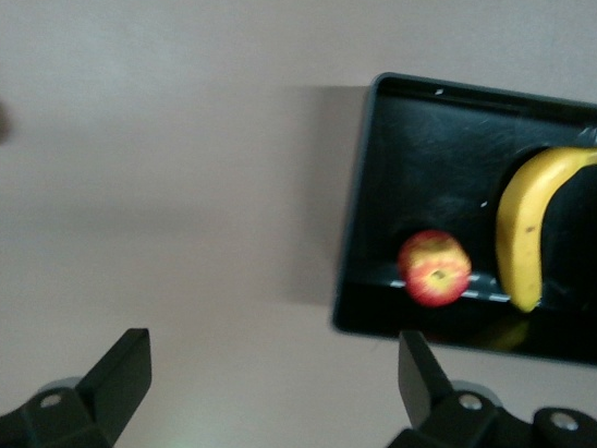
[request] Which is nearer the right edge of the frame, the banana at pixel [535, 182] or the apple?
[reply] the banana
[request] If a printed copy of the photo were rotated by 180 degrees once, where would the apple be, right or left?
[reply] left
